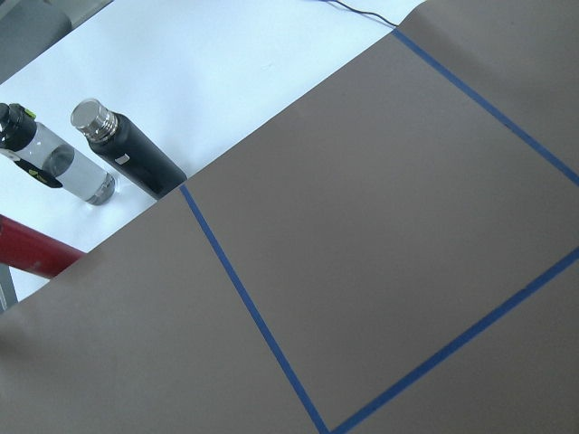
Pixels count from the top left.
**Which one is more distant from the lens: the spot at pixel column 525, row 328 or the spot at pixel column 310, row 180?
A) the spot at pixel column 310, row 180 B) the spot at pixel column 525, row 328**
A) the spot at pixel column 310, row 180

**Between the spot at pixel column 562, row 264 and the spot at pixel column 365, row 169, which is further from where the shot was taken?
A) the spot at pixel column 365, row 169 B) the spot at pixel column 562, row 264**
A) the spot at pixel column 365, row 169

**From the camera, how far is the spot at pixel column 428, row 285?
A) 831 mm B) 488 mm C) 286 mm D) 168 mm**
B) 488 mm

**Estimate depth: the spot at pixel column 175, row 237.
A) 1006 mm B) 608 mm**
B) 608 mm

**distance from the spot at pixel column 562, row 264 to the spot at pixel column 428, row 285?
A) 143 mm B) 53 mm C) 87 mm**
A) 143 mm

